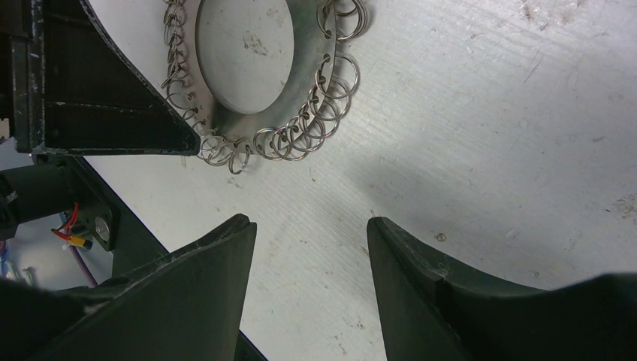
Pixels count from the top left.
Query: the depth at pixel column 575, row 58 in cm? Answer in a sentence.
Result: The depth of pixel column 575, row 58 is 12.3 centimeters.
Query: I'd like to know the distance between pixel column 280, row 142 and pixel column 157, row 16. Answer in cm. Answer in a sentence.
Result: The direct distance between pixel column 280, row 142 and pixel column 157, row 16 works out to 14.8 centimeters.
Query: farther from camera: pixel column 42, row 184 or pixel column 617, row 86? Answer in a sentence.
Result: Of pixel column 42, row 184 and pixel column 617, row 86, the one with the larger depth is pixel column 42, row 184.
